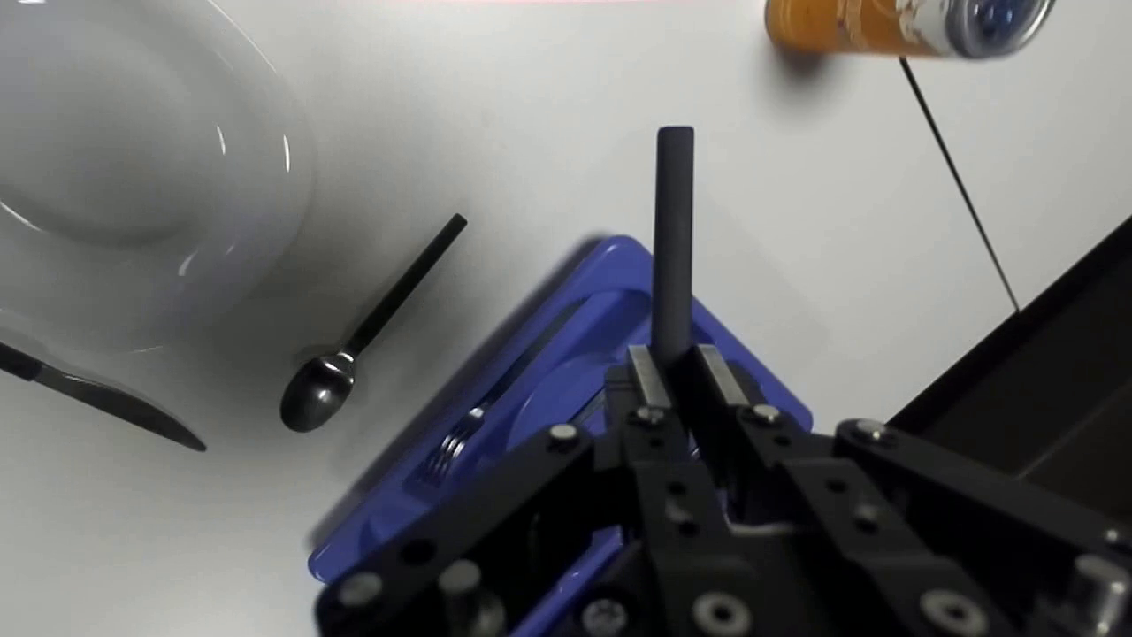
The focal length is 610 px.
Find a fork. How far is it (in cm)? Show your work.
Pixel: (673, 239)
Edges: (672, 126), (672, 365)
Apparent size = 365 - 126 = 239 px
Real size ≈ 6.3 cm
Depth = focal length × real size / apparent size = 610 × 6.3 / 239 = 16.1 cm
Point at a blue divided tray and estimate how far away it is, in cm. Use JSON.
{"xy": [623, 255], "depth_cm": 41.2}
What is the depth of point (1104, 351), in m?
1.310
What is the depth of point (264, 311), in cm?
40.7
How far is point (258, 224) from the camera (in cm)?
37.9
